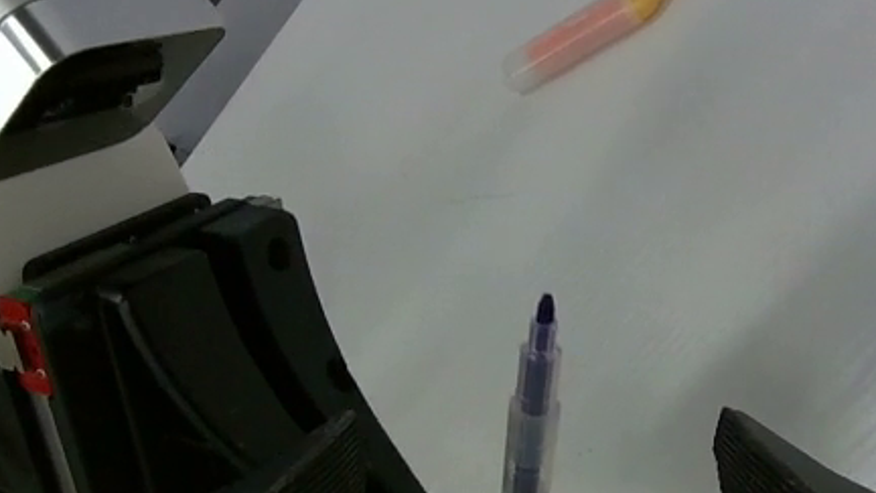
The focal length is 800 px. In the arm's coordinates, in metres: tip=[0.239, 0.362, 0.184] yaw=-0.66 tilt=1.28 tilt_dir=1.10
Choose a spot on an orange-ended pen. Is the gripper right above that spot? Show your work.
Orange-ended pen: at (593, 25)
Where the gripper would land: (552, 440)
Gap right in the image ≈ -0.068 m, after correcting for the viewing angle (in raw pixels, the point is right of the landing spot)
Gap up in the image ≈ 0.244 m
Image right, in the arm's axes = (cos(yaw), sin(yaw)) = (cos(-0.66), sin(-0.66)) = (0.790, -0.613)
Image up, in the arm's axes = (-sin(yaw), cos(yaw)) = (0.613, 0.790)
Move = gap right × image right + gap up × image up = -0.068 × (0.790, -0.613) + 0.244 × (0.613, 0.790) = (0.096, 0.234) m
New position = tip + move = (0.239, 0.362) + (0.096, 0.234) = (0.335, 0.596) m
Length of the move = √(0.096² + 0.234²) = 0.253 m
Lined up (within 0.02 m)? 0.253 ≥ 0.02, so no
